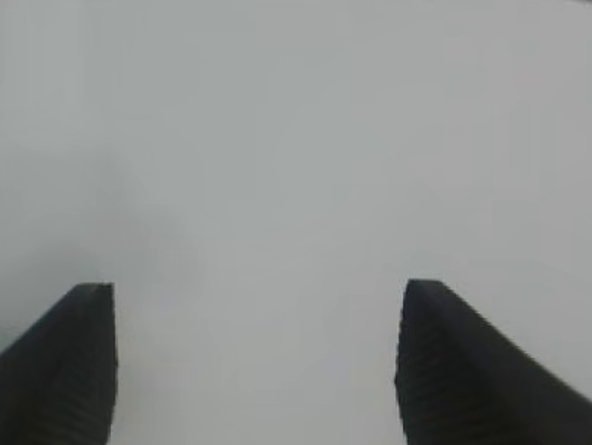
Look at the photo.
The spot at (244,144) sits 0.32 m from the camera.
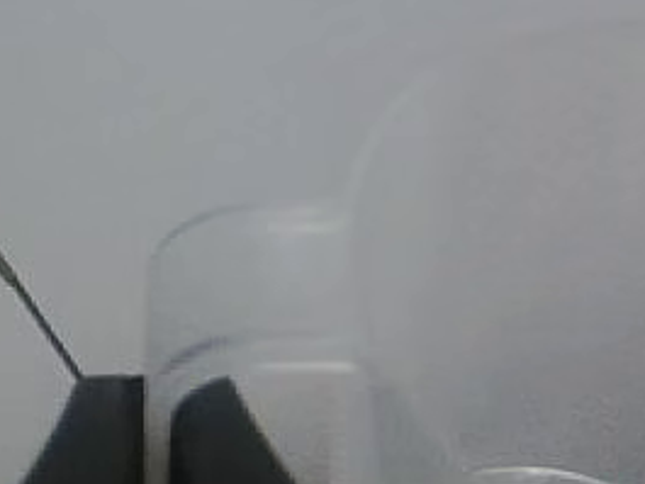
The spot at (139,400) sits 0.11 m from the camera.
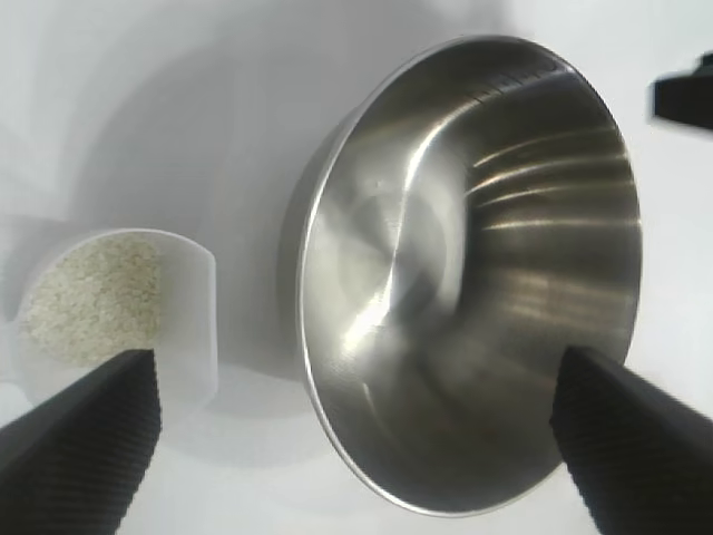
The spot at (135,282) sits 0.28 m from the camera.
